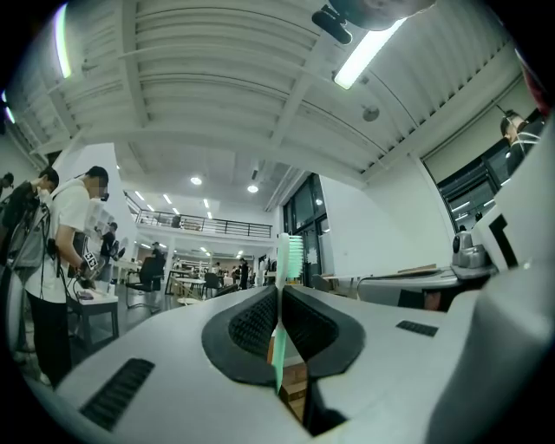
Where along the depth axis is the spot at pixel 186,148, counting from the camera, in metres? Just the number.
4.42
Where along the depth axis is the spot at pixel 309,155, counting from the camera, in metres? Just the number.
1.79
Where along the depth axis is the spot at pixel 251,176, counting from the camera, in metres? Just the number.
6.27
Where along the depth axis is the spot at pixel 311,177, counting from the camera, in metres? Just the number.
4.86
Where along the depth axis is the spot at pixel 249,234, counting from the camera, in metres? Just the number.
7.02
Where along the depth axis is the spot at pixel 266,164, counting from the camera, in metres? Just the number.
5.20
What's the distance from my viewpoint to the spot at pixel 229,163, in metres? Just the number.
5.47
